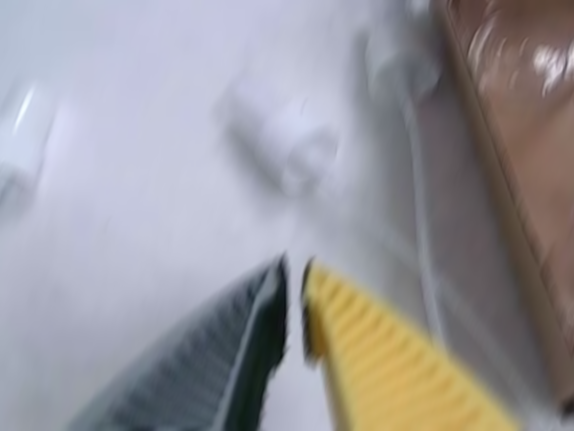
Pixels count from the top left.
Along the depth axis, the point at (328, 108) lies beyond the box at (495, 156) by 7 cm.
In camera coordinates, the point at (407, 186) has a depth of 20 cm.
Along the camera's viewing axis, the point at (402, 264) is 19 cm out.
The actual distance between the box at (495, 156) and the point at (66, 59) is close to 19 cm.
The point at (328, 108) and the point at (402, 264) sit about 7 cm from each other.
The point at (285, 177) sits 20 cm from the camera.
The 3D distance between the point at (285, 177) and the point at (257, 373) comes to 10 cm.
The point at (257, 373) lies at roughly 11 cm from the camera.
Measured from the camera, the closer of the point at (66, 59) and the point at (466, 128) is the point at (466, 128).
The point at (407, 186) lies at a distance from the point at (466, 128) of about 3 cm.
